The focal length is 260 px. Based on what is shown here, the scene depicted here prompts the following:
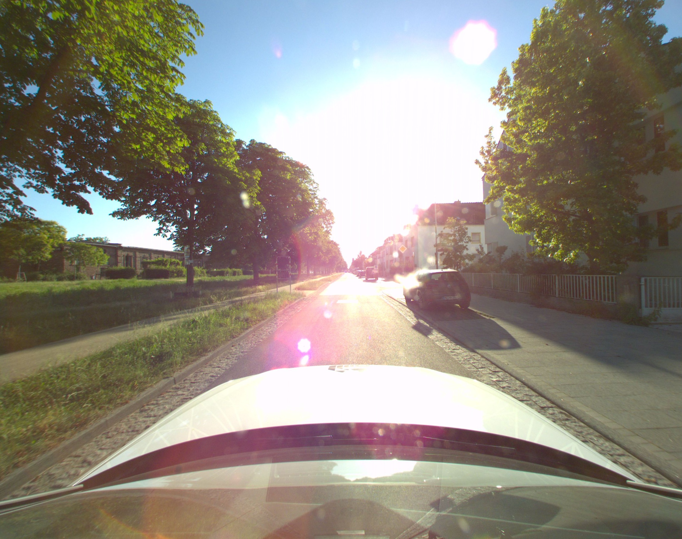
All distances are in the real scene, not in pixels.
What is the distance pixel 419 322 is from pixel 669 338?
474 cm

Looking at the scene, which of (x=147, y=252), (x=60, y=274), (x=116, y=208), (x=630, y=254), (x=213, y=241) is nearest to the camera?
(x=630, y=254)

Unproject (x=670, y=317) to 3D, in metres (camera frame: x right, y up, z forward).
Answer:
(7.72, -1.15, 6.06)

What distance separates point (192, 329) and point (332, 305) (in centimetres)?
563

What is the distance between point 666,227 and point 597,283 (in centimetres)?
238

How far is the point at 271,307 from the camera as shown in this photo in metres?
8.96

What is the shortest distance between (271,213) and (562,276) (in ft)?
61.3

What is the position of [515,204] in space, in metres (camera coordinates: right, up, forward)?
(5.57, 2.06, 8.37)

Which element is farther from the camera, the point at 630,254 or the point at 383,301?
the point at 383,301

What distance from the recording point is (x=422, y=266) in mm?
35788

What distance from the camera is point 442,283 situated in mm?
8913

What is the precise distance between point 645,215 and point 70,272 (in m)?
56.4

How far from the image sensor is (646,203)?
8.19 metres

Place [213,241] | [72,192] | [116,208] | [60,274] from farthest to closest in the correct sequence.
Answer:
1. [60,274]
2. [213,241]
3. [116,208]
4. [72,192]

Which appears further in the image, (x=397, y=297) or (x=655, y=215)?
(x=397, y=297)

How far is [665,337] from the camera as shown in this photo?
490 cm

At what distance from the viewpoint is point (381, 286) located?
77.9 ft

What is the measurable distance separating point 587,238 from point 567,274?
130 centimetres

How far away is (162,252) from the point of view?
63.1 metres

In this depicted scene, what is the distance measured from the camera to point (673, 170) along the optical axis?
688 centimetres

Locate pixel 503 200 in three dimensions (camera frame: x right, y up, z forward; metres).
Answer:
(5.21, 2.19, 8.41)

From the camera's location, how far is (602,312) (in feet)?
22.7

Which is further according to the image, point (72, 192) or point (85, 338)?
point (72, 192)
